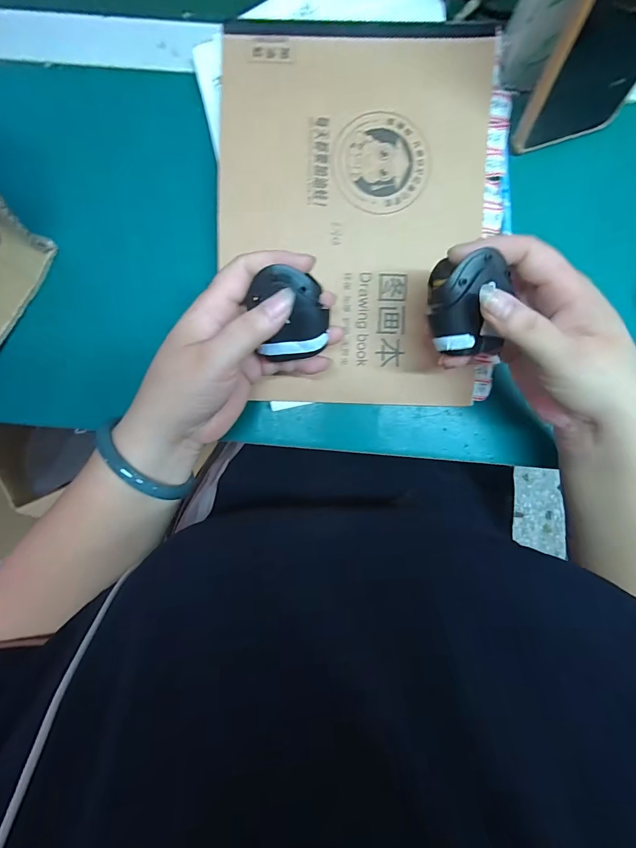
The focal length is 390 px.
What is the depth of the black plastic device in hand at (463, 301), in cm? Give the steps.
Opposite edges: (479, 248), (479, 356)
Real span ≈ 6.4 cm
Span in the image = 356 - 248 = 108 px
Depth = focal length * real span / span in the image = 390 * 6.4 / 108 = 23.1 cm
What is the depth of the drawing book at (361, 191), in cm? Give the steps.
Opposite edges: (361, 23), (361, 404)
Real span ≈ 30.1 cm
Span in the image = 404 - 23 = 381 px
Depth = focal length * real span / span in the image = 390 * 30.1 / 381 = 30.8 cm
